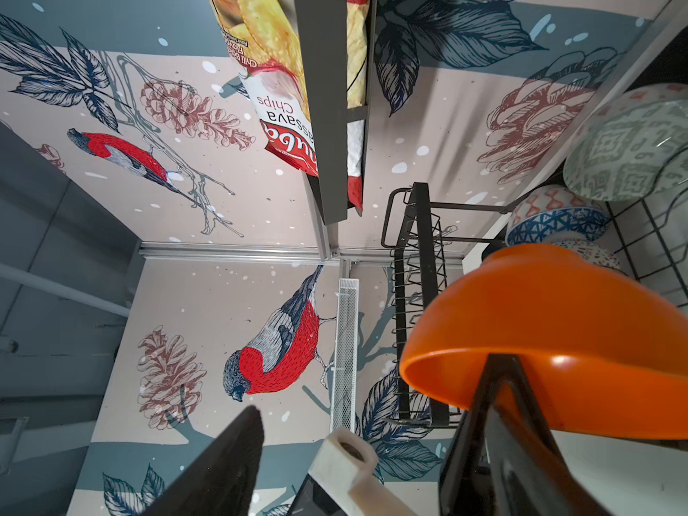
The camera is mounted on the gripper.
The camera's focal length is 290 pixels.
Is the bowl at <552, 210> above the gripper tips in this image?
yes

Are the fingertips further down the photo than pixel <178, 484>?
no

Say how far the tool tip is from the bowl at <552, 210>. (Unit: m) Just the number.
0.335

